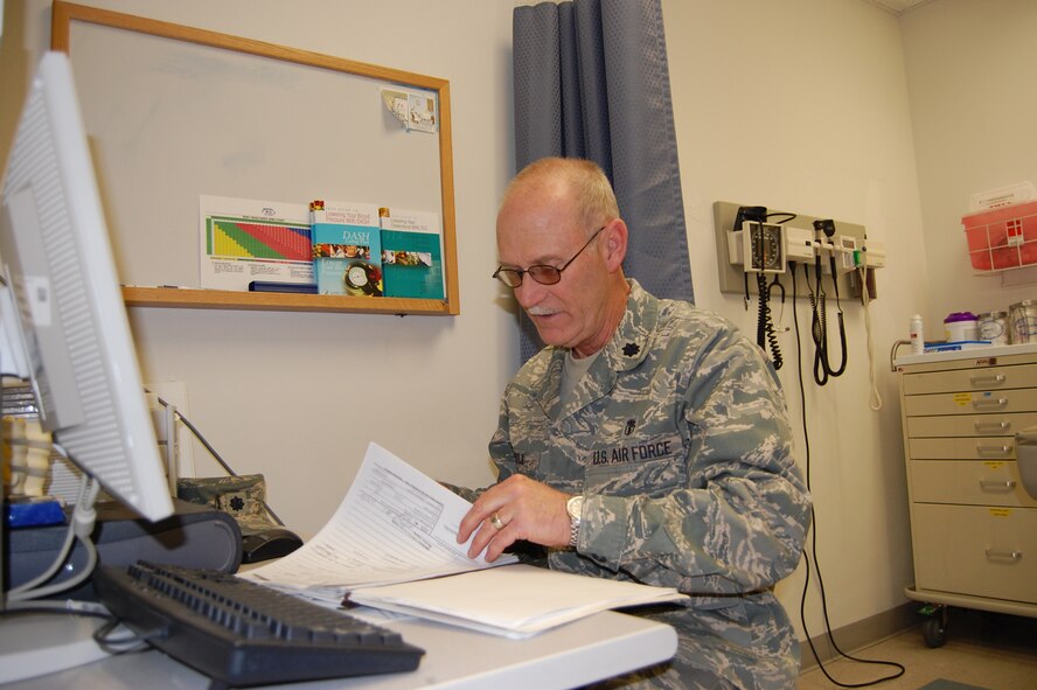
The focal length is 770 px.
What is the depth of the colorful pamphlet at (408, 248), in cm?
188.2
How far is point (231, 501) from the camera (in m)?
1.406
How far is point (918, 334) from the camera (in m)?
2.996
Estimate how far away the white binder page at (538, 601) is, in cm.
73.2
